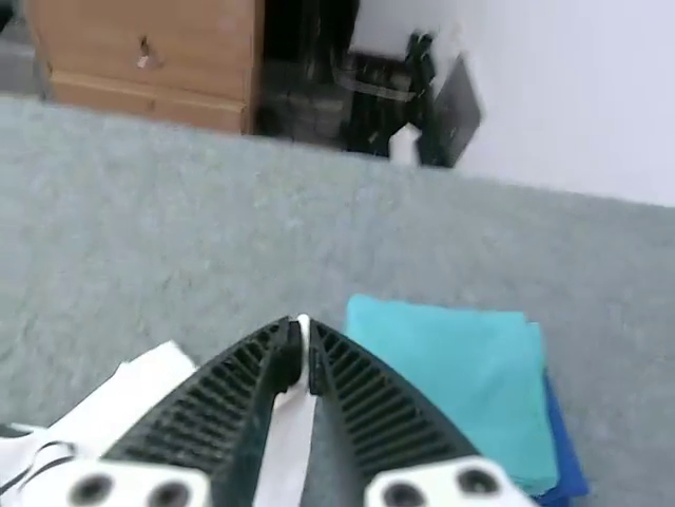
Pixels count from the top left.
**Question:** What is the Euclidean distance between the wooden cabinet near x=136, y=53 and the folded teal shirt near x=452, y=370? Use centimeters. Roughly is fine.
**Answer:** 102

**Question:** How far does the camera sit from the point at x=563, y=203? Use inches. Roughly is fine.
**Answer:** 21

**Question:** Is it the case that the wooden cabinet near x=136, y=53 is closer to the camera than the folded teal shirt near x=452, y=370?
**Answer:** No

